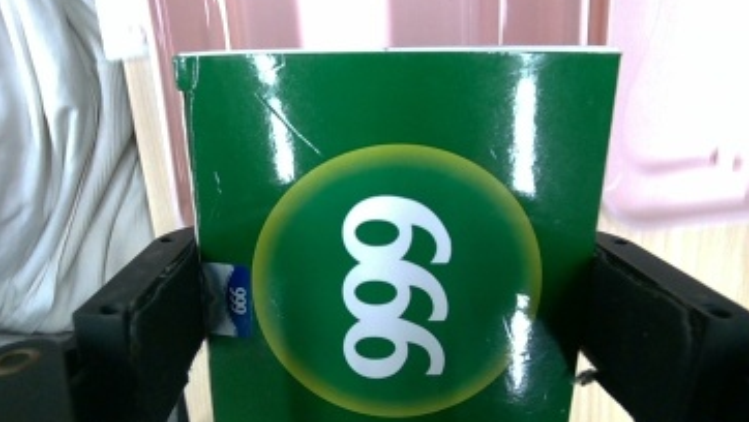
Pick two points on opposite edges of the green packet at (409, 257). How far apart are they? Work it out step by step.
Real span ≈ 7.1 cm
Edges: (201, 257), (590, 257)
Span in pixels = 590 - 201 = 389 px
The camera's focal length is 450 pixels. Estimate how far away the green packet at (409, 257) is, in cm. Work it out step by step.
Depth = focal length × real span / span in pixels = 450 × 7.1 / 389 = 8.2 cm
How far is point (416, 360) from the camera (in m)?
0.084
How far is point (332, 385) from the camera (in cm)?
8.6
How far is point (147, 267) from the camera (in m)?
0.076
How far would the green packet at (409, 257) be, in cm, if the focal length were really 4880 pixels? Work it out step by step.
Depth = focal length × real span / span in pixels = 4880 × 7.1 / 389 = 89.1 cm
